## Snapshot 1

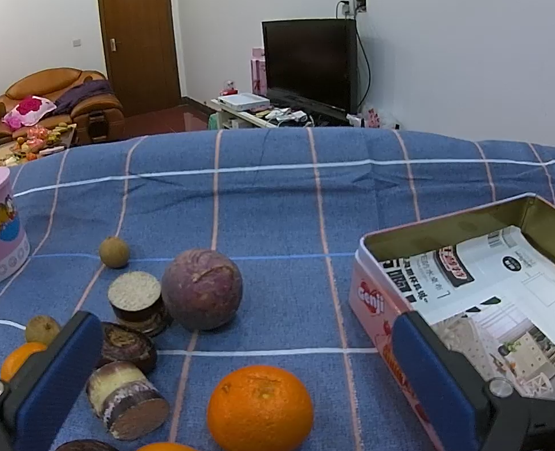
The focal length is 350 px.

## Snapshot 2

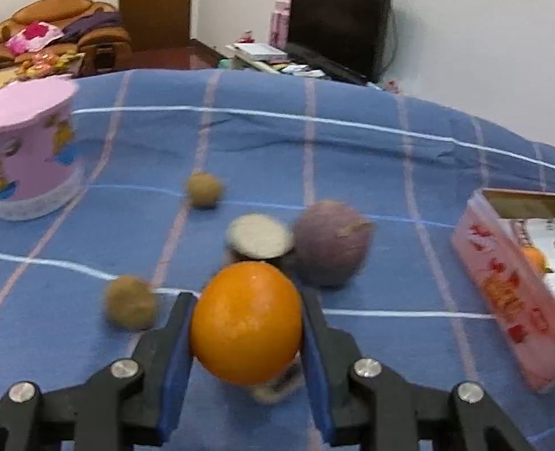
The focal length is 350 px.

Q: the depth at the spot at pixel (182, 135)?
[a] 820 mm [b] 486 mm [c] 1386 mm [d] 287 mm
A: d
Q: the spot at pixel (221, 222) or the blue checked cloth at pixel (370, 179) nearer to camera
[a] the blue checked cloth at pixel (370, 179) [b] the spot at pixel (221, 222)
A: b
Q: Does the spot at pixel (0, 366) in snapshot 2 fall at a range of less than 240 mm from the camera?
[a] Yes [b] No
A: a
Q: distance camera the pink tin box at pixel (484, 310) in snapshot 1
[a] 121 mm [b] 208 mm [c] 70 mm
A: b
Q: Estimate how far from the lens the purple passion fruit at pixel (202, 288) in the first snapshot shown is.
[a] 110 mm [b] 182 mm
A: b
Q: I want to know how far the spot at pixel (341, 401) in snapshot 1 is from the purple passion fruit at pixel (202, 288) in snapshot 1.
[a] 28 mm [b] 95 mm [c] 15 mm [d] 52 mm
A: b
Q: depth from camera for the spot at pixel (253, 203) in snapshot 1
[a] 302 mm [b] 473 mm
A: a
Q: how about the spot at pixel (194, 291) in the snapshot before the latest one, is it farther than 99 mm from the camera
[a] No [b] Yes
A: b
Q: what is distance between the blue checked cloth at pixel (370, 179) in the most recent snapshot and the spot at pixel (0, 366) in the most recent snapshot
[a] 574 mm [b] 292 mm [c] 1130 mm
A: b
